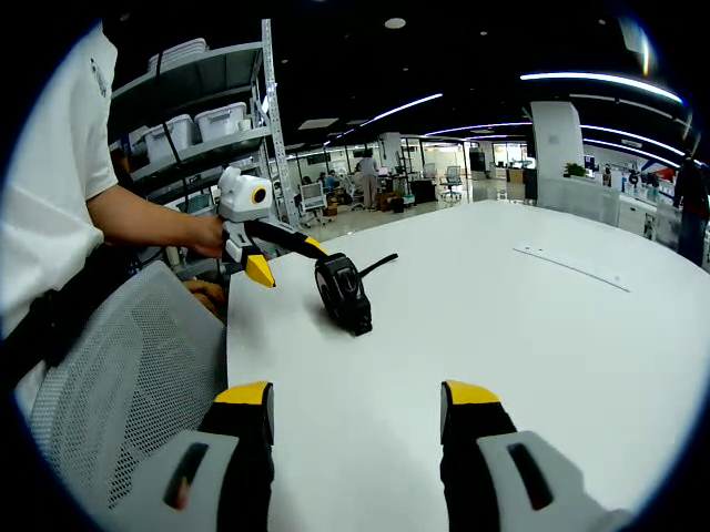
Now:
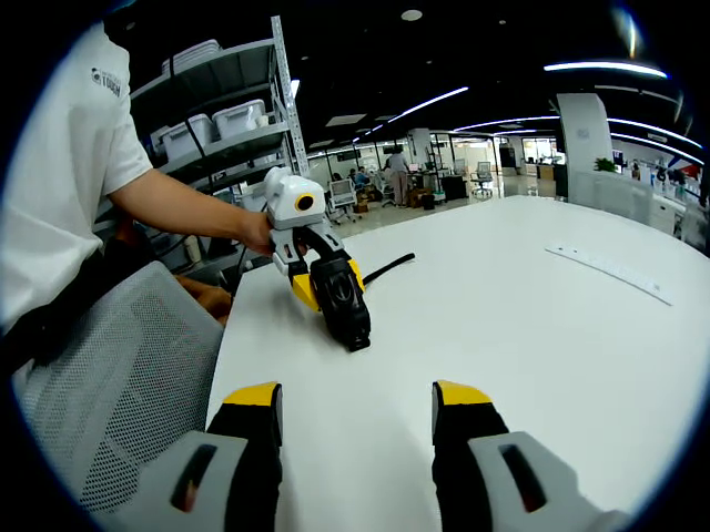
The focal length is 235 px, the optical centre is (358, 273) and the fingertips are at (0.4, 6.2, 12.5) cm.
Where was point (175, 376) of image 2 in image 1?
[184, 376]
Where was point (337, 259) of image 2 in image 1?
[341, 258]
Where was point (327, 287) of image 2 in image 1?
[336, 280]
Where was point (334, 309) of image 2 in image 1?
[341, 300]
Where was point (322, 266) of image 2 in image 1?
[329, 263]
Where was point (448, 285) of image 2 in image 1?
[430, 281]
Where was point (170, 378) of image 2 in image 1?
[179, 378]
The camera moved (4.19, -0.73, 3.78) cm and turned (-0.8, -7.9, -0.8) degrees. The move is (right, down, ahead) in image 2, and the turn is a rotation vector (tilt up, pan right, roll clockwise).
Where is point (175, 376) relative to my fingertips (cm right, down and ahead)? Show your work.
Match in image 1: (184, 376)
Lens distortion: too large to triangulate
Depth by eye ~ 19.5 cm
Right of the camera ~ -21.6 cm
Down from the camera ~ 12.2 cm
From the fingertips = (right, down, depth) - fingertips = (-21.6, 12.2, 19.5) - (0.4, 6.2, 12.5) = (-22.0, 6.0, 7.0) cm
Between the fingers? no
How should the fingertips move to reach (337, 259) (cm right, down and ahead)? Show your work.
Match in image 1: (341, 258)
Lens distortion: small
Corrected for the turn = (341, 258) rotated by (0.8, 7.9, 0.8) degrees = (374, 255)
Disparity in x = 374 - 337 = 37 px
Pixels from centre = 374 - 358 = 16 px
Depth = (focal length * move right - pixels from centre * move ahead) / disparity = (235 * 4.19 - 16 * 3.78) / 37 = (984.65 - 60.48) / 37 = 924.17 / 37 = 25.0 cm
Right of the camera = (x - centre x) * depth / focal length = (337 - 358) * 25.0 / 235 = -2.2 cm
Down from the camera = (y - centre y) * depth / focal length = (259 - 273) * 25.0 / 235 = -1.5 cm
From the fingertips = (right, down, depth) - fingertips = (-2.2, -1.5, 25.0) - (0.4, 6.2, 12.5) = (-2.6, -7.7, 12.5) cm
Between the fingers? no
